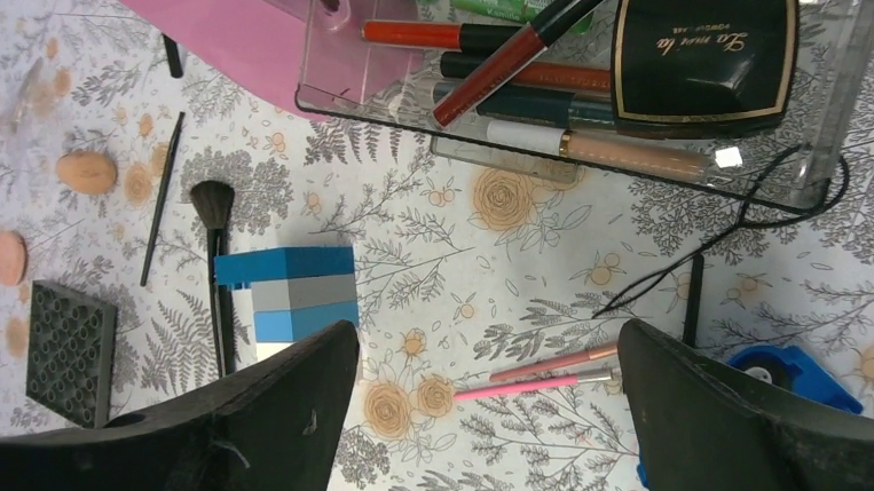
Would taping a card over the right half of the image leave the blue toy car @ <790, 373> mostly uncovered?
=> no
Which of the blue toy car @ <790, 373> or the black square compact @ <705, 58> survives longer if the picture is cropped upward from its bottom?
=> the black square compact
